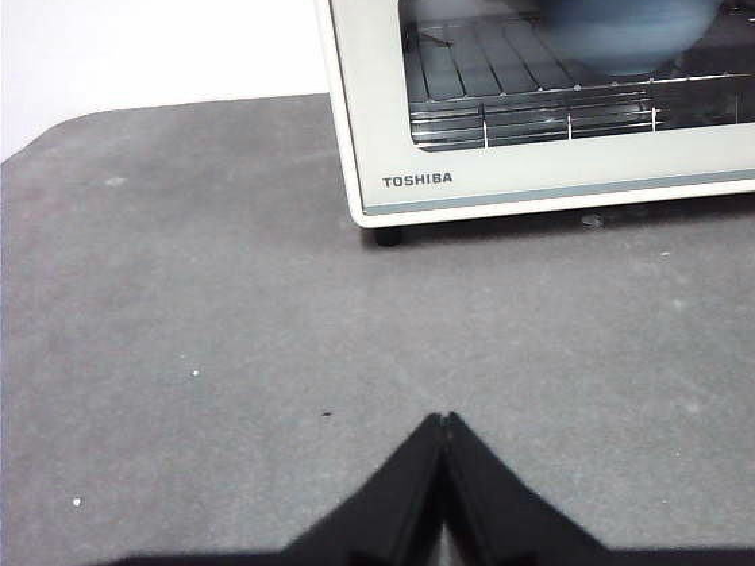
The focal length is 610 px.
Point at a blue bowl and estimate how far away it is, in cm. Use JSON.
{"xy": [623, 30], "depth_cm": 32.9}
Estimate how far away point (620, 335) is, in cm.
32.0
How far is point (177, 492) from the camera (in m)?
0.26
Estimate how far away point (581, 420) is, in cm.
27.5
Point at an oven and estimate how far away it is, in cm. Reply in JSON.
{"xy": [488, 99], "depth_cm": 34.3}
